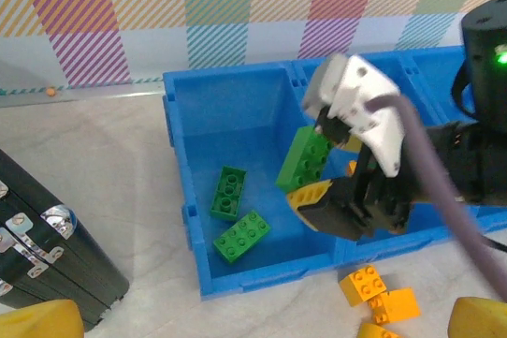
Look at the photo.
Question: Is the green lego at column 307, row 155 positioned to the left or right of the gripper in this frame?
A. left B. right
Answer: B. right

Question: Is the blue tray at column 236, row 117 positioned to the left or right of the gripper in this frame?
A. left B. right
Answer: A. left

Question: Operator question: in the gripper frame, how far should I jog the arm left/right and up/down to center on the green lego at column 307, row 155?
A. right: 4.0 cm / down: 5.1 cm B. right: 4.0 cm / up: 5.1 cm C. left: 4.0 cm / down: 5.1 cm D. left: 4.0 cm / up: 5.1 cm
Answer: A. right: 4.0 cm / down: 5.1 cm

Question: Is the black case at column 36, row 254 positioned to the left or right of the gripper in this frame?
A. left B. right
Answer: A. left

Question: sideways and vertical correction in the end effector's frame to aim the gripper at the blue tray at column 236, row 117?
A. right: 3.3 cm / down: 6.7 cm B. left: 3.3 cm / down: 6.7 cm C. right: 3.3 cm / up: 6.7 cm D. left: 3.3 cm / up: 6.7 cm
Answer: B. left: 3.3 cm / down: 6.7 cm

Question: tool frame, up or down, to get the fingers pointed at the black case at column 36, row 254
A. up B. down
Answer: B. down

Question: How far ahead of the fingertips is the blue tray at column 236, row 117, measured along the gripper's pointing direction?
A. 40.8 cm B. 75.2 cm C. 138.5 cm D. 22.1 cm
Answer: A. 40.8 cm

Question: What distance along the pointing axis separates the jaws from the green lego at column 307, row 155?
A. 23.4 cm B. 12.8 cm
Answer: A. 23.4 cm

